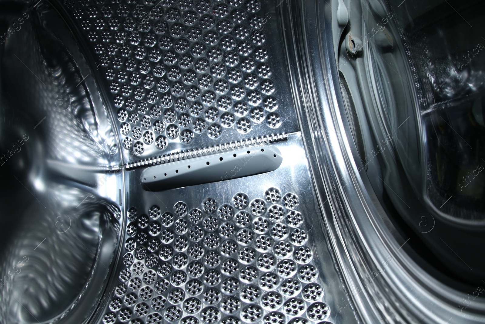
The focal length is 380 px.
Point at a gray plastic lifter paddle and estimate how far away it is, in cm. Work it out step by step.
Pixel: (211, 167)
Opposite edges: (142, 180), (280, 156)
Apparent size = √((280 - 142)² + (180 - 156)²) = 140 px
Real size ≈ 21.0 cm
Distance = focal length × real size / apparent size = 380 × 21.0 / 140 = 57.0 cm
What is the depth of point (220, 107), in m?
0.561
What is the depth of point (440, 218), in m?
0.398
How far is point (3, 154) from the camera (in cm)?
47.3
